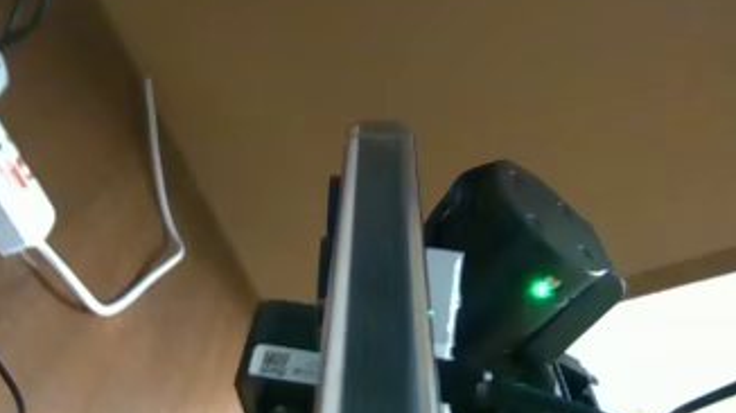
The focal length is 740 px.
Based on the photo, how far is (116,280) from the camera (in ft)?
2.22

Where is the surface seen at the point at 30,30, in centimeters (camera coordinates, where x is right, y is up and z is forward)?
(-31.4, 16.3, 69.9)

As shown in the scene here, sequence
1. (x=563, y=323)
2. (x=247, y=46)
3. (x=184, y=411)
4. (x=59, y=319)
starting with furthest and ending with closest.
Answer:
(x=247, y=46), (x=184, y=411), (x=59, y=319), (x=563, y=323)

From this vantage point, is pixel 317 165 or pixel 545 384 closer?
pixel 545 384

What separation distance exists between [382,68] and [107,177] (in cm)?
34.0

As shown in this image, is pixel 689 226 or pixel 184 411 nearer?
pixel 184 411

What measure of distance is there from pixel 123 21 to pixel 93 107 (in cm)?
17.6

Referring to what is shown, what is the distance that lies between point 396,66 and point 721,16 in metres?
0.37

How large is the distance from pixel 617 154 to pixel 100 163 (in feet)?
1.94

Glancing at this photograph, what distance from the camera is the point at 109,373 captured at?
614 mm

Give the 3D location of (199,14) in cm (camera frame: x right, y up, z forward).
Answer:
(-19.7, 22.3, 88.3)

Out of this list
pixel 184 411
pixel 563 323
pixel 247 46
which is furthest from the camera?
pixel 247 46

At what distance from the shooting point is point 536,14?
0.84 m

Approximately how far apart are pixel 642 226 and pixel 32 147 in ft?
2.32

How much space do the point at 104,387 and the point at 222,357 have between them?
25.0 centimetres

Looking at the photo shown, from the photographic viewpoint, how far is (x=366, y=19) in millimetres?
862

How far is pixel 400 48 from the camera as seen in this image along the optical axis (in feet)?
2.86

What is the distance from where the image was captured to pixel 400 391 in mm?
83

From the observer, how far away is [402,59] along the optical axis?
876mm

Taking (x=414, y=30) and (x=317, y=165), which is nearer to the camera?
(x=414, y=30)

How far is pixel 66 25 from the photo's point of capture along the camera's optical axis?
778mm

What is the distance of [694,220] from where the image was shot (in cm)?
92.2

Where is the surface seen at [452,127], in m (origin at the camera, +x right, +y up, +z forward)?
(0.103, 0.095, 0.903)
